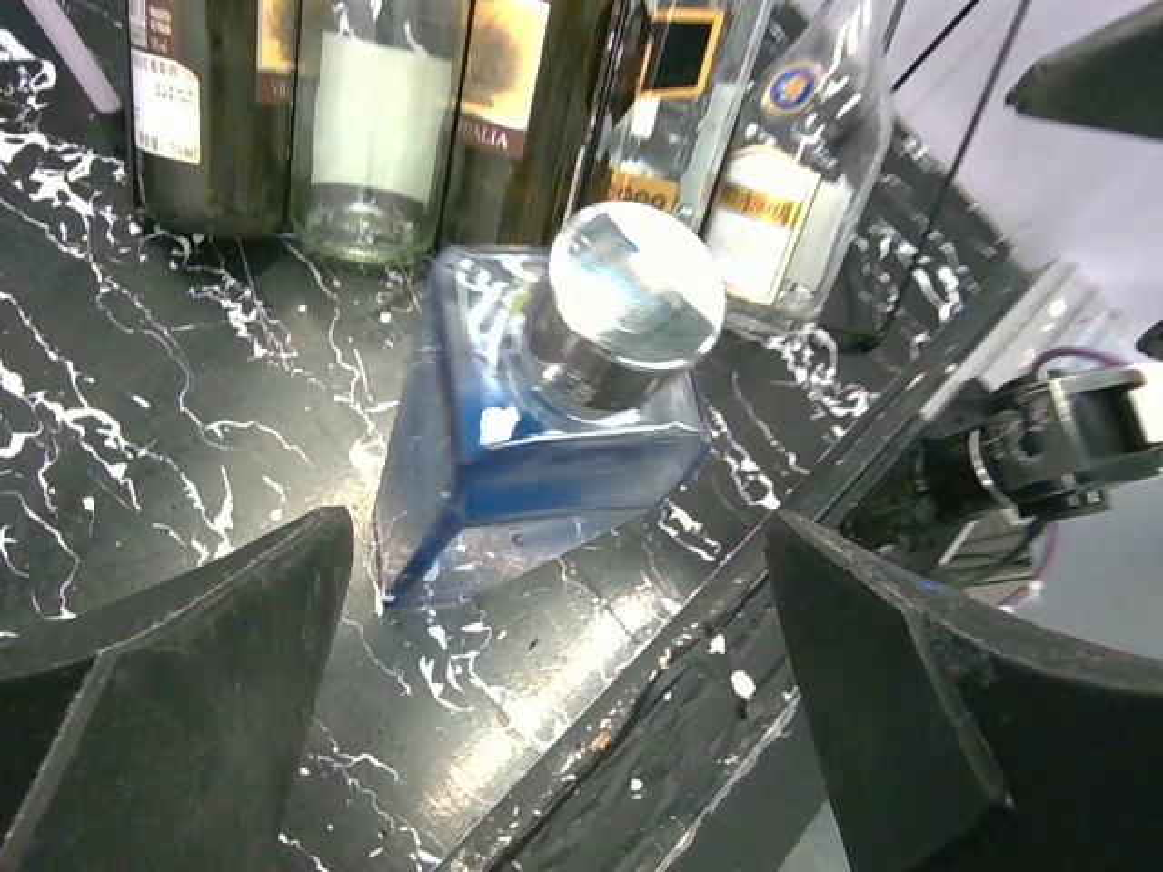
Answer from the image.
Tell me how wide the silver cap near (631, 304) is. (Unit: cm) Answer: 3.1
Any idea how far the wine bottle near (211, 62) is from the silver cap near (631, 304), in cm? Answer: 32.1
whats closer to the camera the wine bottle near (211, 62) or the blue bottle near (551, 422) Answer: blue bottle
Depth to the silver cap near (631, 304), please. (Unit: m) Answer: 0.125
